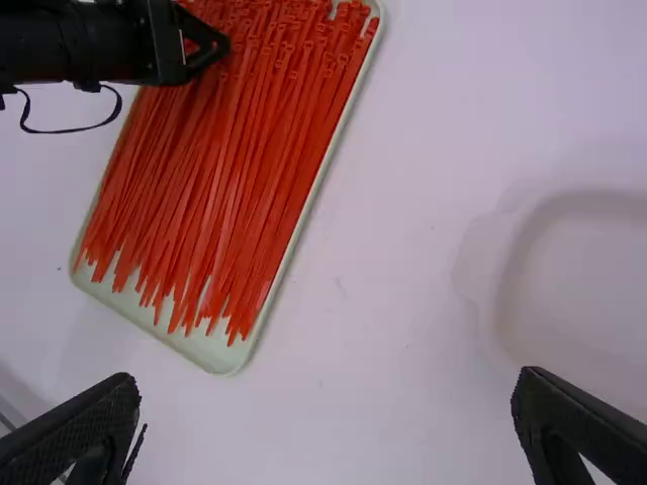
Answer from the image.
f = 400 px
white container pixel ... (576, 284)
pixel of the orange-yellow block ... no orange-yellow block in this image
